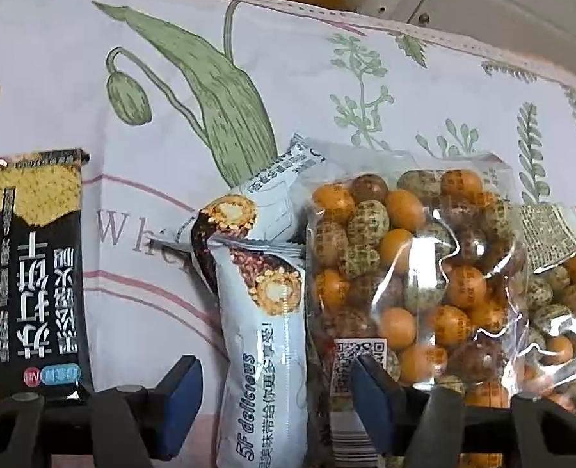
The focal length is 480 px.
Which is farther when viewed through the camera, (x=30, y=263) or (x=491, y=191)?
(x=491, y=191)

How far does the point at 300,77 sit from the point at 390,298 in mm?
171

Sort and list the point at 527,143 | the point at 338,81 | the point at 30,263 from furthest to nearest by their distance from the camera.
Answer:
the point at 527,143 → the point at 338,81 → the point at 30,263

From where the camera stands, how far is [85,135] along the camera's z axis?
0.214m

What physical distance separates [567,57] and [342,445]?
5.527 feet

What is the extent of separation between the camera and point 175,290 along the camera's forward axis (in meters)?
0.191

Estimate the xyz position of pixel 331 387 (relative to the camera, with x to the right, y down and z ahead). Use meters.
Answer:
(0.016, 0.054, 0.162)

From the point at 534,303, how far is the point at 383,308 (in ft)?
0.256

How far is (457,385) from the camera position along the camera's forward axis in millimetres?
163

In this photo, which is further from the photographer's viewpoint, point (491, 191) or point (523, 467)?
point (491, 191)

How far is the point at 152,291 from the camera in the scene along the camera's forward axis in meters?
0.187

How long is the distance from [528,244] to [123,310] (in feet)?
0.626

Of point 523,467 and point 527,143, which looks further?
point 527,143

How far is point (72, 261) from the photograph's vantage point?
6.62 inches

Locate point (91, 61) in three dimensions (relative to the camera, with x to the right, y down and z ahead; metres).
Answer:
(-0.109, -0.098, 0.241)

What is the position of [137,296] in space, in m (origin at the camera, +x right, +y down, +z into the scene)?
(-0.060, 0.025, 0.184)

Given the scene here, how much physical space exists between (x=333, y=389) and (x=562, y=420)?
0.096 meters

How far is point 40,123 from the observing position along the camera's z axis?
0.209m

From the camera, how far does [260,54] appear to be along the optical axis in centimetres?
29.0

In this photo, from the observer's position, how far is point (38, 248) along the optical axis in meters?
0.166

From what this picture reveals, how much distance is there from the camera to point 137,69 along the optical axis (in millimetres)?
249

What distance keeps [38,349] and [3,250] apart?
4.4 centimetres

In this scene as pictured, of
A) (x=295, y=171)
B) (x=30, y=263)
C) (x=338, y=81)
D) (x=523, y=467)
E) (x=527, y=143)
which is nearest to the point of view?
(x=523, y=467)
